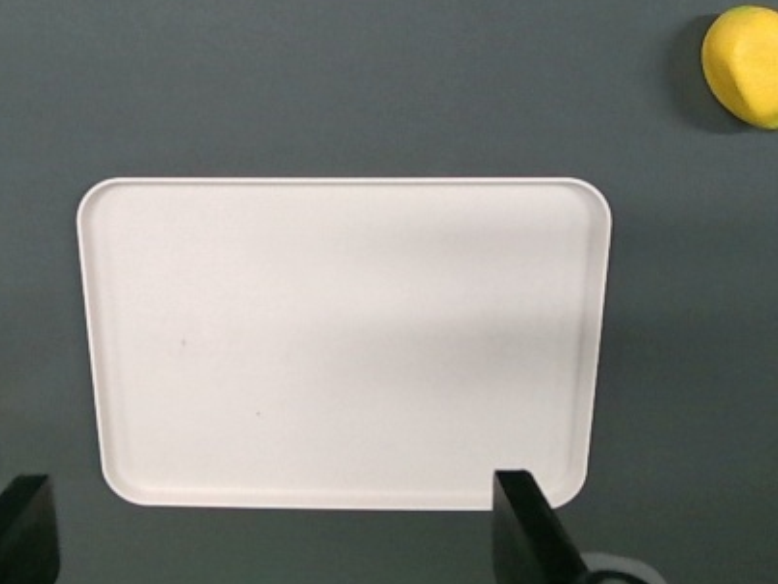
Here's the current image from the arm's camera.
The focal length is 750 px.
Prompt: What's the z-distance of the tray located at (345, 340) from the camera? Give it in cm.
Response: 56.0

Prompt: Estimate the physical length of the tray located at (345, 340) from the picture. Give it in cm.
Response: 38.2

